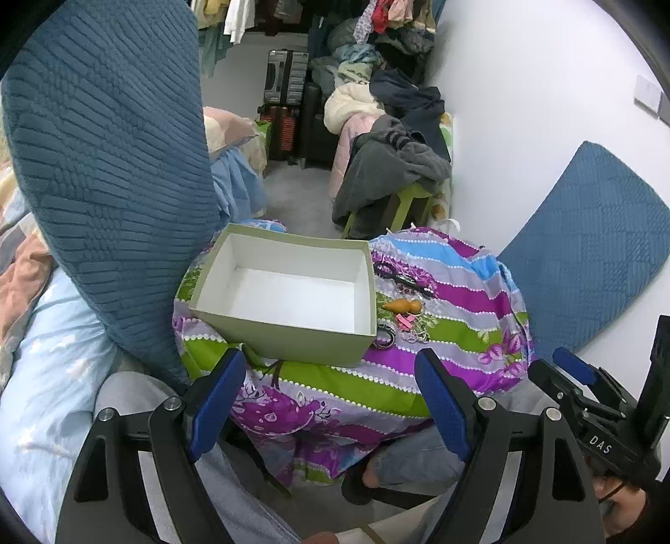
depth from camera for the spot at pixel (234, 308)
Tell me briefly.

The camera sees the spot at pixel (234, 308) at a depth of 42.8 cm.

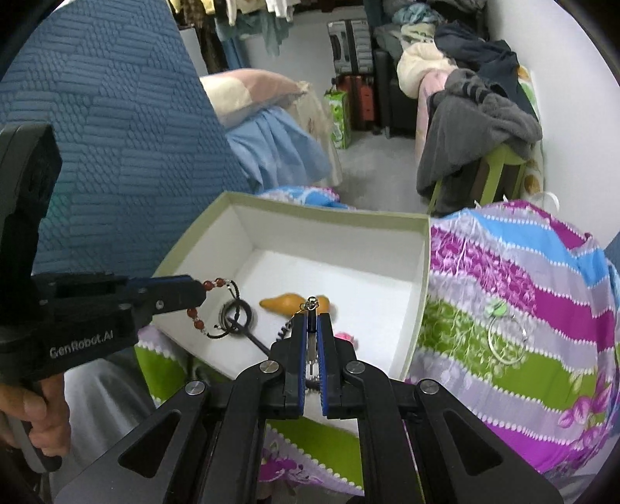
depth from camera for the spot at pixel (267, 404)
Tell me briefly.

The camera sees the spot at pixel (267, 404) at a depth of 6.7 cm.

